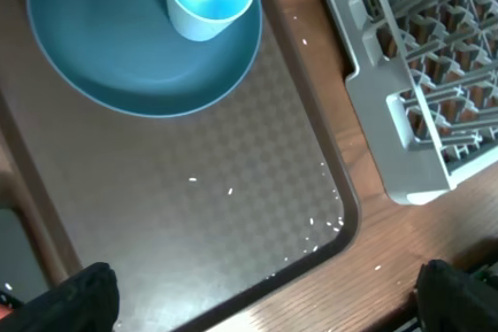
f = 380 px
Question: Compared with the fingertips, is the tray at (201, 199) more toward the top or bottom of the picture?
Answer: Top.

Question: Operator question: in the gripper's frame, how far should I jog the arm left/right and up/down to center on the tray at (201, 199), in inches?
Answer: 2.5 inches left / 5.6 inches down.

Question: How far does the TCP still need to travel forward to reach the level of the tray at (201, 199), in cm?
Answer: Approx. 25.1 centimetres.

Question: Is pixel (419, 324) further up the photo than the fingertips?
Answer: No.

